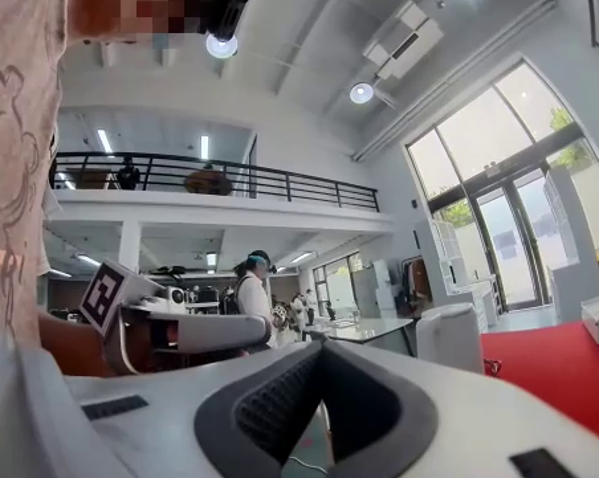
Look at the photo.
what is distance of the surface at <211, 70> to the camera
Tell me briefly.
I'd estimate 355 cm.
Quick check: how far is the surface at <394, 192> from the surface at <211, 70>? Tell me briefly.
It comes to 500 cm.
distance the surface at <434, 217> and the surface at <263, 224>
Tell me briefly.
Just about 342 cm.
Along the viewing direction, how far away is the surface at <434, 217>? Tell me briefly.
The surface at <434, 217> sits about 363 cm away.
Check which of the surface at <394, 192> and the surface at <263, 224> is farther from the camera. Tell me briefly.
Farther: the surface at <394, 192>
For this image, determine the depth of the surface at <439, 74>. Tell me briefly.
I'd estimate 272 cm.
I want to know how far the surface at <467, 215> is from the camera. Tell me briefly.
I'd estimate 303 cm.
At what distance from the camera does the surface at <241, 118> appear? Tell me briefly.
Somewhere near 375 cm.
